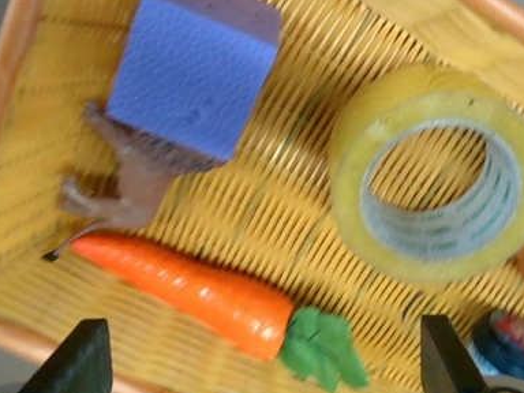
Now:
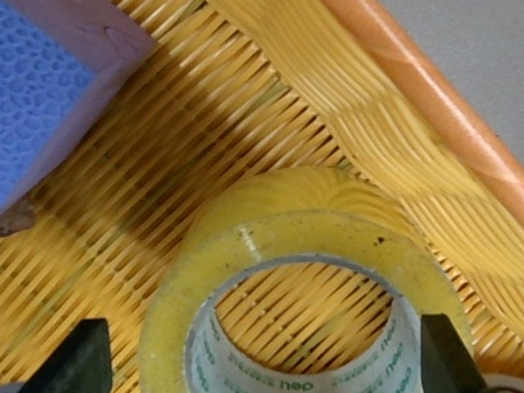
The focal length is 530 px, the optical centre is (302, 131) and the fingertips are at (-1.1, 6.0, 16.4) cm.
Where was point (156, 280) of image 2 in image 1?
[318, 170]
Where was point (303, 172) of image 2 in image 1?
[404, 71]
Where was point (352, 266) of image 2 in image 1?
[455, 125]
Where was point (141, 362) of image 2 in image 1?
[336, 217]
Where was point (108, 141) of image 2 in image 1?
[264, 87]
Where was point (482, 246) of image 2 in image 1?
out of view
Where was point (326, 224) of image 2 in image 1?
[434, 101]
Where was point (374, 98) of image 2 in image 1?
[445, 11]
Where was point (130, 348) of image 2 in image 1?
[312, 221]
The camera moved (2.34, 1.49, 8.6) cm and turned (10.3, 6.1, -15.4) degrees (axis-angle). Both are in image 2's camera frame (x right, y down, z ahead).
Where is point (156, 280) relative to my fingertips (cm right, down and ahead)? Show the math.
In image 1: (318, 170)
Lens distortion: small
Without the rotation = (318, 170) rotated by (-10.3, -6.1, 15.4) degrees = (237, 263)
Shift in x = 237 - 156 = 81 px
Pixels from centre = 237 - 302 = -65 px
Depth = (focal length * move right - pixels from centre * move ahead) / shift = (530 * 2.34 - (-65) * 8.6) / 81 = (1240.2 - (-559)) / 81 = 1799.2 / 81 = 22.2 cm
Right of the camera = (x - centre x) * depth / focal length = (156 - 302) * 22.2 / 530 = -6.1 cm
Down from the camera = (y - centre y) * depth / focal length = (280 - 131) * 22.2 / 530 = 6.2 cm
Offset = (right, down, depth) - fingertips = (-6.1, 6.2, 22.2) - (-1.1, 6.0, 16.4) = (-5.0, 0.2, 5.8) cm
Would closing now pinch that exact spot? no
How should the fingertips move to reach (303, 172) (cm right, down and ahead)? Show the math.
In image 1: (404, 71)
Lens distortion: small
Without the rotation = (404, 71) rotated by (-10.3, -6.1, 15.4) degrees = (346, 187)
Shift in x = 346 - 303 = 43 px
Pixels from centre = 346 - 302 = 44 px
Depth = (focal length * move right - pixels from centre * move ahead) / shift = (530 * 2.34 - 44 * 8.6) / 43 = (1240.2 - 378.4) / 43 = 861.8 / 43 = 20.0 cm
Right of the camera = (x - centre x) * depth / focal length = (303 - 302) * 20.0 / 530 = 0.0 cm
Down from the camera = (y - centre y) * depth / focal length = (172 - 131) * 20.0 / 530 = 1.5 cm
Offset = (right, down, depth) - fingertips = (0.0, 1.5, 20.0) - (-1.1, 6.0, 16.4) = (1.1, -4.5, 3.6) cm
Would closing now pinch that exact spot? no
